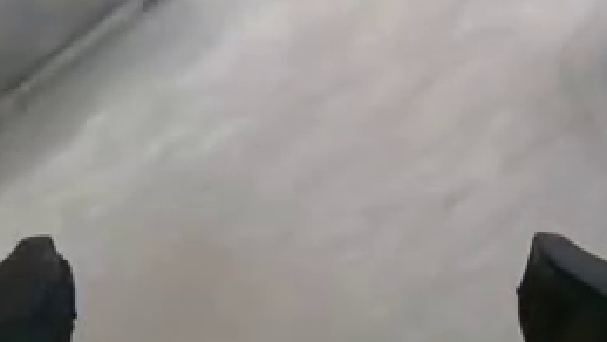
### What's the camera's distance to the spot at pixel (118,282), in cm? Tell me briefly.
28.2 centimetres, roughly.

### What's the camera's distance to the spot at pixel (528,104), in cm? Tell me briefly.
33.1 centimetres, roughly.

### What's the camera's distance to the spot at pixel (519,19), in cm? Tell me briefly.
32.5 centimetres, roughly.

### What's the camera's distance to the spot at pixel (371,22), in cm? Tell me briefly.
30.3 centimetres, roughly.

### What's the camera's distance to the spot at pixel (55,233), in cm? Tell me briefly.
27.2 centimetres, roughly.

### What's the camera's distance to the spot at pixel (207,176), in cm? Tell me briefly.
28.9 centimetres, roughly.

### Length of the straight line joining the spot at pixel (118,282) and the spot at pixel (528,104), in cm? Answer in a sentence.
I get 18.5 centimetres.

